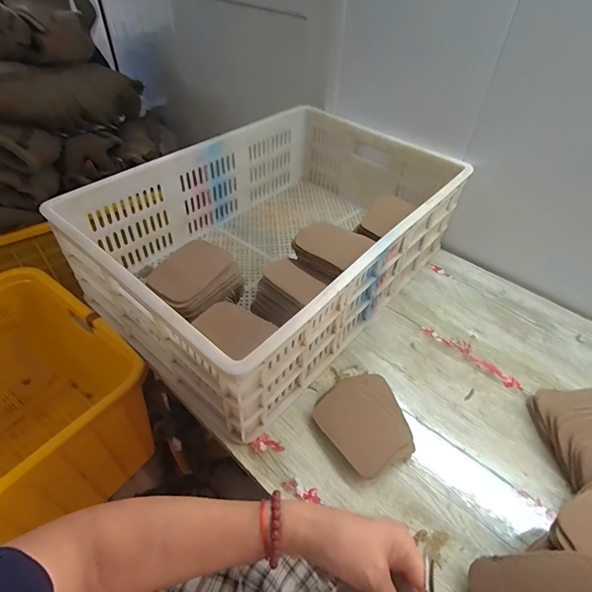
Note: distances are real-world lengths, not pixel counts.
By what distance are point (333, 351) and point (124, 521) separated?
0.37 m

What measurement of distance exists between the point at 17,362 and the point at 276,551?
111.7 cm

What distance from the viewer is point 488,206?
75.7 centimetres

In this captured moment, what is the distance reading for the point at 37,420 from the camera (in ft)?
3.83

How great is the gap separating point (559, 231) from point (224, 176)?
2.158 ft

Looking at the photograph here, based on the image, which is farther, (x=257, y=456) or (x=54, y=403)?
(x=54, y=403)

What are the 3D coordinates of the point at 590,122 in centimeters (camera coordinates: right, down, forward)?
(50.2, -29.6, 65.3)

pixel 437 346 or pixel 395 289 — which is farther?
pixel 395 289

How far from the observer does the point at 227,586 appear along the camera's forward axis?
41.3 centimetres

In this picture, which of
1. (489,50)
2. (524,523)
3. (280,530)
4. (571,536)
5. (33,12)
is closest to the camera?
(280,530)

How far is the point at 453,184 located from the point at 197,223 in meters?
0.50

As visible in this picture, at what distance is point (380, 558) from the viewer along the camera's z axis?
0.32 m

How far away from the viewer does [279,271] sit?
0.60 meters

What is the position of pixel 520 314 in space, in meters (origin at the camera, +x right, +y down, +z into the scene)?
(0.414, 0.033, 0.705)

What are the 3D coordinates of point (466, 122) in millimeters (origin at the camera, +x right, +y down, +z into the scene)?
(313, -317, 700)

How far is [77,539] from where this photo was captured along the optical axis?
11.91 inches

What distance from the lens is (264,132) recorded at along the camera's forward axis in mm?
829

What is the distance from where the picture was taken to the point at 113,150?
1202 millimetres

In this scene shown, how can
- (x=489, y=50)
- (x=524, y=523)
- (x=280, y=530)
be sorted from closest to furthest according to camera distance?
1. (x=280, y=530)
2. (x=524, y=523)
3. (x=489, y=50)

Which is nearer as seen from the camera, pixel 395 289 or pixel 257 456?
pixel 257 456

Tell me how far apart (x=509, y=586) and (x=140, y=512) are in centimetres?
37.0

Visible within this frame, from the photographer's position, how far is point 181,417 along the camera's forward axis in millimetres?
925

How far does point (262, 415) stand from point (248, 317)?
0.447 ft
